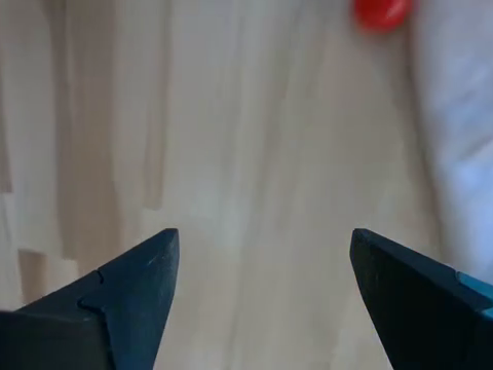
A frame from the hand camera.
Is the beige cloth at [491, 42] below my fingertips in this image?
no
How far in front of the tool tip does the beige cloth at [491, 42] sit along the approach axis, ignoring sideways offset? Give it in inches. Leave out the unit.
2.5
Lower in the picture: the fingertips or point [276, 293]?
point [276, 293]
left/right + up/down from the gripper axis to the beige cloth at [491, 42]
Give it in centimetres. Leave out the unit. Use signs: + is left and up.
(-10.1, 6.6)
